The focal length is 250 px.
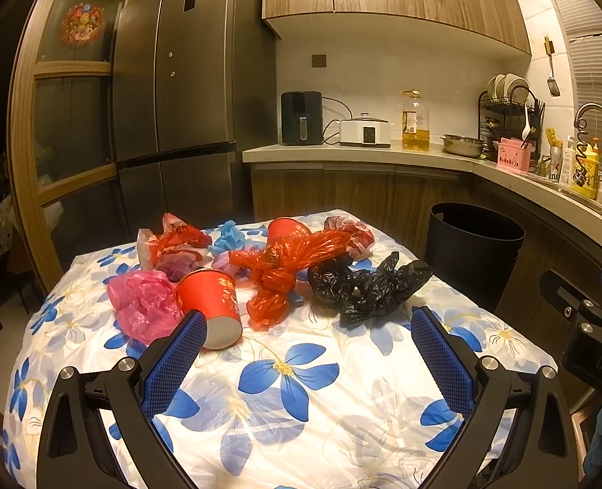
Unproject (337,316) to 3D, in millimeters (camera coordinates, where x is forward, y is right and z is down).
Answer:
(305, 46, 91)

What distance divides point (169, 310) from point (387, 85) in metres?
1.568

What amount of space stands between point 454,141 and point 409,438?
1.412m

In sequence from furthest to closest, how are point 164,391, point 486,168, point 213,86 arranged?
1. point 213,86
2. point 486,168
3. point 164,391

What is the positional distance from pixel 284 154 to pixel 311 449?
3.216 ft

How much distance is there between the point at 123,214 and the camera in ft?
3.725

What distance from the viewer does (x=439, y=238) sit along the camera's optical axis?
425 millimetres

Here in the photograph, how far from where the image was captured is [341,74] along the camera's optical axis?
1242 mm

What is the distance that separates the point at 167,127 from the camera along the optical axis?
869 mm

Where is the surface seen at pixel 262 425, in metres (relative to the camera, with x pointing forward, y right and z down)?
(0.176, -0.035, 0.160)

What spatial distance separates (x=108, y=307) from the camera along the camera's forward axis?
0.957ft

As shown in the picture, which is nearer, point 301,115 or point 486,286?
point 486,286

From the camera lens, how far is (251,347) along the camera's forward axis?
256 millimetres

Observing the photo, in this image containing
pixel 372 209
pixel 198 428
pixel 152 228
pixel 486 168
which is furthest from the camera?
pixel 152 228

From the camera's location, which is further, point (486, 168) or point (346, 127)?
point (346, 127)

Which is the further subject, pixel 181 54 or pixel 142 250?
pixel 181 54

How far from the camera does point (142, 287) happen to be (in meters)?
0.248

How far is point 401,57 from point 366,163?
2.978 ft

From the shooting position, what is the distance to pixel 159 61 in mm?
734

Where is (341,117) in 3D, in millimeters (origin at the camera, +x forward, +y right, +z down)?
(1344, 237, -766)

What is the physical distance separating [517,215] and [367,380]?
28.57 inches

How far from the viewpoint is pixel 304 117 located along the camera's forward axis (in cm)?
115.3

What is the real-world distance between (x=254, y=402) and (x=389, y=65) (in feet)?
5.472
